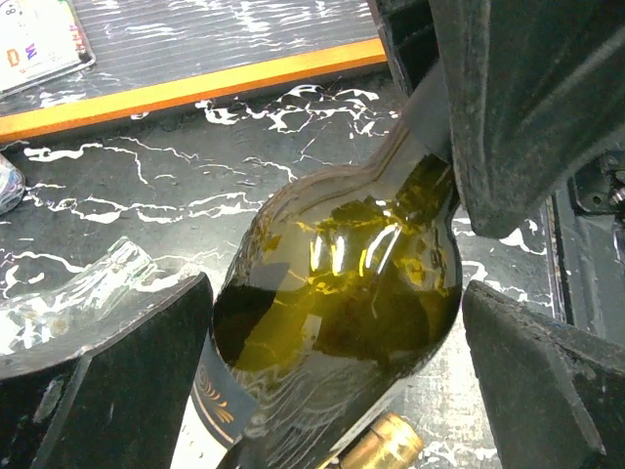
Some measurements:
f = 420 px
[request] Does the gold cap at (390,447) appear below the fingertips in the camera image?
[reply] Yes
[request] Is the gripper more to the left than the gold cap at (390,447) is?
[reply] Yes
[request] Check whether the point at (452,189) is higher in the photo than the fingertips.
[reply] Yes
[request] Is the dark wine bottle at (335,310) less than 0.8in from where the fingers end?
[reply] No
